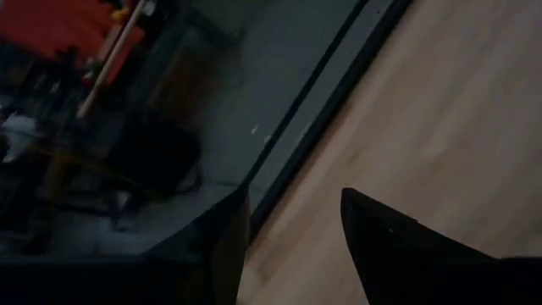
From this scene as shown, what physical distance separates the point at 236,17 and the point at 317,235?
2942 mm

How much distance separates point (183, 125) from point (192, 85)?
0.440 metres

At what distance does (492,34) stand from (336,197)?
0.846 ft

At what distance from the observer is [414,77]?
34.9 centimetres

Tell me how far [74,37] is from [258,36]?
1.723 metres

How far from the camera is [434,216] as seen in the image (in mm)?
280

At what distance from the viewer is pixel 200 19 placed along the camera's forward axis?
2.500 m

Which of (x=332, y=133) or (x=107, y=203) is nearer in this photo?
(x=332, y=133)

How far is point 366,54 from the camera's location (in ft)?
1.302

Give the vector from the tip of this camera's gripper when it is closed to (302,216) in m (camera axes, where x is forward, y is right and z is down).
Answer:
(0.277, 0.032, 0.067)

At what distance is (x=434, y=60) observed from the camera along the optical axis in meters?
0.339

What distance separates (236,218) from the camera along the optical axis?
8.1 cm

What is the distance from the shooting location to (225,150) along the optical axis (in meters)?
2.102

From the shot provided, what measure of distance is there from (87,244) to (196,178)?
7.313ft

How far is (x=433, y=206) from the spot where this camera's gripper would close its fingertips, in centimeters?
23.7

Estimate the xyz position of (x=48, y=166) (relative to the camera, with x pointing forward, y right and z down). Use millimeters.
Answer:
(2272, -1878, 95)

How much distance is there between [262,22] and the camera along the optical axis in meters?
2.458

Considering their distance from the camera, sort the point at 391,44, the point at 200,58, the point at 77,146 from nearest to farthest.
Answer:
the point at 391,44 → the point at 77,146 → the point at 200,58

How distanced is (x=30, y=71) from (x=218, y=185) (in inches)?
75.21

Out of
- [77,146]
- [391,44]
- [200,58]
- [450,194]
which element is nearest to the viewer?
[450,194]

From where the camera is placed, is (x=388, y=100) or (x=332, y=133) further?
(x=332, y=133)

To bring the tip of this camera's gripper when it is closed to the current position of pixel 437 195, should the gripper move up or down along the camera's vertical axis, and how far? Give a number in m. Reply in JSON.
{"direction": "down", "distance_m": 0.023}

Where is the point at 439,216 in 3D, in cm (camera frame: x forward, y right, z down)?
(27.6, 16.9, 6.2)

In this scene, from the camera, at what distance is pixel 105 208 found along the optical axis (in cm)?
291.9

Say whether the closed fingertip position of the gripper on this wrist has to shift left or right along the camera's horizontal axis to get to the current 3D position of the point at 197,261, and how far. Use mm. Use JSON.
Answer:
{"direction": "left", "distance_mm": 25}

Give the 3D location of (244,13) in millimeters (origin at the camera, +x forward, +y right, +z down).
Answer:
(2762, -289, -1428)

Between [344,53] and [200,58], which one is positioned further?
[200,58]
